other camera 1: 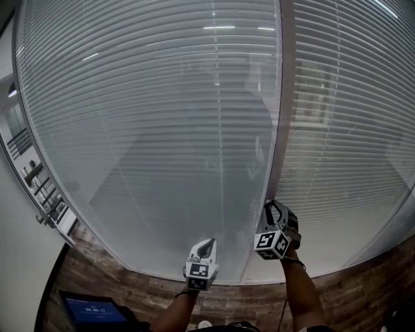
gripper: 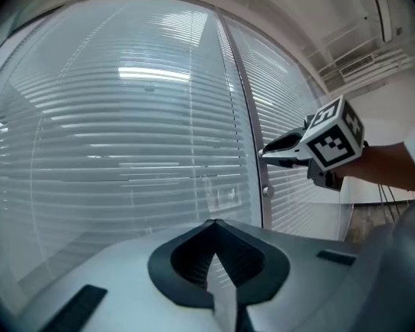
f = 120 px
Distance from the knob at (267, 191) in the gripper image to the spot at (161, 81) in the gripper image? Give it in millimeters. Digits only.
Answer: 359
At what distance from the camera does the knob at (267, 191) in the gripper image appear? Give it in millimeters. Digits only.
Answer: 256
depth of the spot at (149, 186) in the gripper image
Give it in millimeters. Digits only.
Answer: 189
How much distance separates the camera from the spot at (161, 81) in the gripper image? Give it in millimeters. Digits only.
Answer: 220
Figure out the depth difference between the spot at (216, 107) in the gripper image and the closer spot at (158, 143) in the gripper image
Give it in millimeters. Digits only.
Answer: 59
